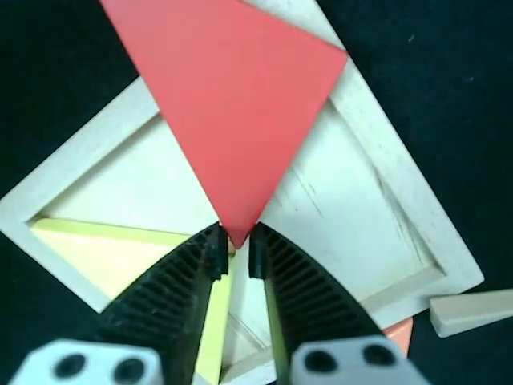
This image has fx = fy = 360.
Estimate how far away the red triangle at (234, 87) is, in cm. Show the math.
Real size ≈ 4.8 cm
Edge pixels: (169, 124), (320, 40)
Size in pixels = sqrt((320 - 169)^2 + (124 - 40)^2) = 173 px
Depth = focal length * real size / size in pixels = 360 * 4.8 / 173 = 10.0 cm
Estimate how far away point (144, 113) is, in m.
0.109
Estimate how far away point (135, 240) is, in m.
0.129
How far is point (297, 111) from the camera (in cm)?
10.5
